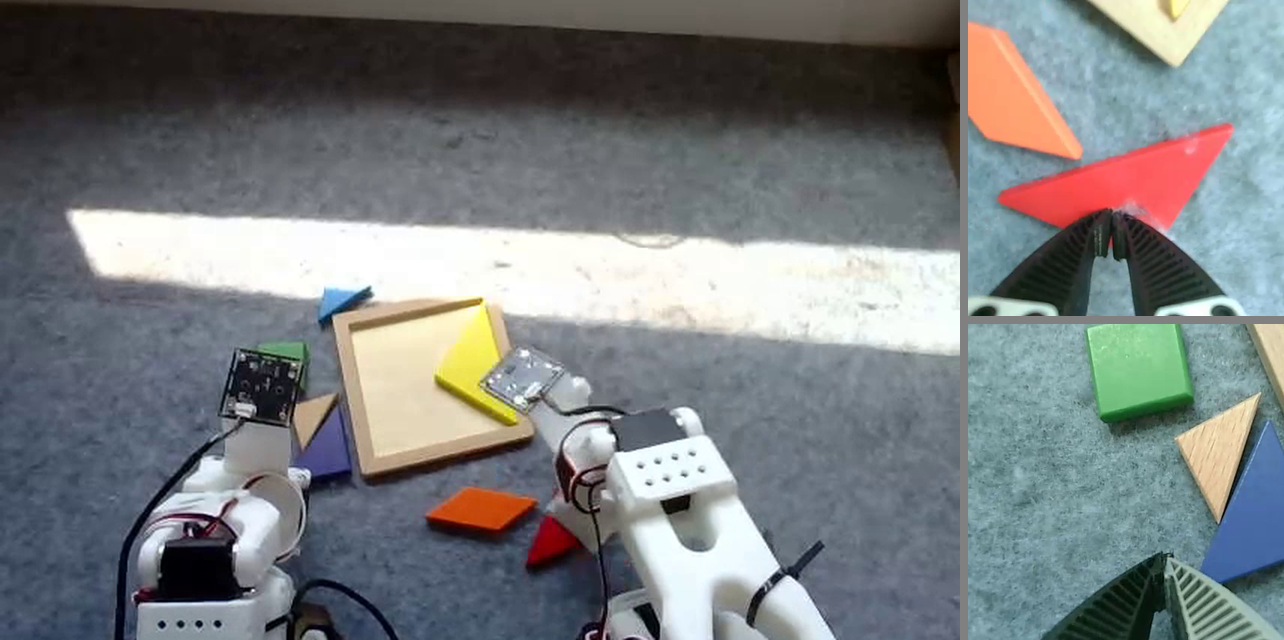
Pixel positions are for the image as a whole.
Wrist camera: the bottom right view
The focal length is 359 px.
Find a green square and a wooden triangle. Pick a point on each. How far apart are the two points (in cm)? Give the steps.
Green square: pixel (1138, 367), depth ≈ 12.9 cm
Wooden triangle: pixel (1219, 459), depth ≈ 12.4 cm
Offset in the image plane ≈ 4.4 cm
Depth offset = 12.9 - 12.4 = 0.5 cm
Total distance = √(offset in the image plane² + depth offset²) = √(4.4² + 0.5²) = 4.4 cm
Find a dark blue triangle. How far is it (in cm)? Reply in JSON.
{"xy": [1264, 516], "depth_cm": 12.0}
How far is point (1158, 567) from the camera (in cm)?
11.8
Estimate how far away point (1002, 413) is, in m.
0.14
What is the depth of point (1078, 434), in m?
0.14
